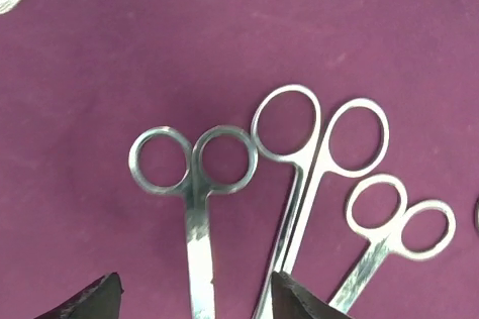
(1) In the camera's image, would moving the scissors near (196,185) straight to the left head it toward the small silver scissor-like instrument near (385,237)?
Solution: no
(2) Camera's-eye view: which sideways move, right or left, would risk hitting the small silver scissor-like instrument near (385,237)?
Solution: right
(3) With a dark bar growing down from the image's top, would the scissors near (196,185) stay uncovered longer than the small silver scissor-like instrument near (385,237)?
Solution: no
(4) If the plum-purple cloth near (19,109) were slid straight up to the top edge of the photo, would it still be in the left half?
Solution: yes
